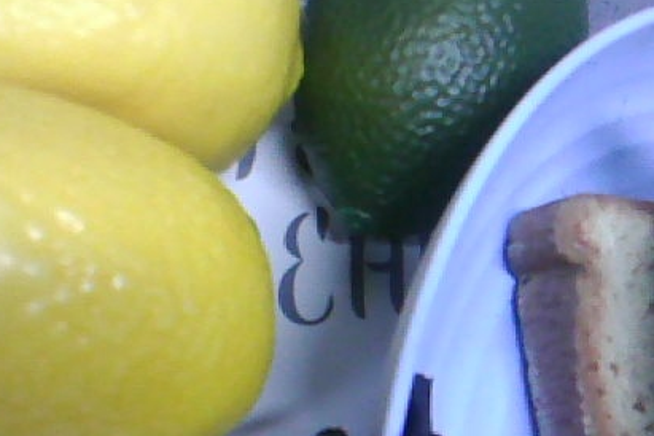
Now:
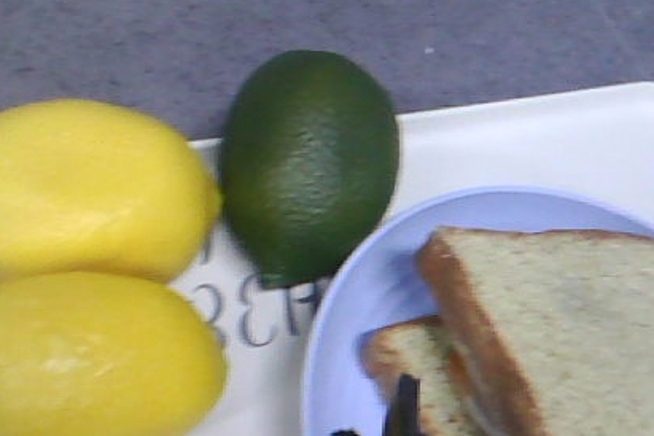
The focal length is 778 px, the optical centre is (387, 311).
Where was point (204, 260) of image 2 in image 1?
[242, 174]
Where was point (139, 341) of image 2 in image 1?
[157, 249]
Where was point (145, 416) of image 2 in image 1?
[136, 408]
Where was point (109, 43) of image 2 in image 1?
out of view
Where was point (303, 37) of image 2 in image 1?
out of view
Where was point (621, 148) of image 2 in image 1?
out of view
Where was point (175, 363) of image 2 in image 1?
[217, 312]
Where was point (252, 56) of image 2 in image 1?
out of view
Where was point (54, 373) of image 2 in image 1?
out of view
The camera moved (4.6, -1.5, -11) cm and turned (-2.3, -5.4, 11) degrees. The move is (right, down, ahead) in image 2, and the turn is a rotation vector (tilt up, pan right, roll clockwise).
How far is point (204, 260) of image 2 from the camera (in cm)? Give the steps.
Match in image 1: (242, 174)
Lens distortion: small
With the camera's turn undone = (242, 174) rotated by (2.3, 5.4, -11) degrees = (289, 167)
Parallax in y = 167 − 260 = -93 px
Pixels from centre = 167 − 311 = -144 px
Depth = (focal length × move down − pixels from centre × move ahead) ÷ parallax = (778 × (-1.5) − (-144) × (-11)) ÷ (-93) = (-1167 − 1584) ÷ (-93) = -2751 ÷ (-93) = 29.6 cm
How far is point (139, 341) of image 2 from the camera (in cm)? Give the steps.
Match in image 1: (157, 249)
Lens distortion: small
With the camera's turn undone = (157, 249) rotated by (2.3, 5.4, -11) degrees = (224, 257)
Parallax in x = 224 − 139 = 85 px
Pixels from centre = 224 − 387 = -163 px
Depth = (focal length × move right − pixels from centre × move ahead) ÷ parallax = (778 × 4.6 − (-163) × (-11)) ÷ 85 = (3578.8 − 1793) ÷ 85 = 1785.8 ÷ 85 = 21.0 cm
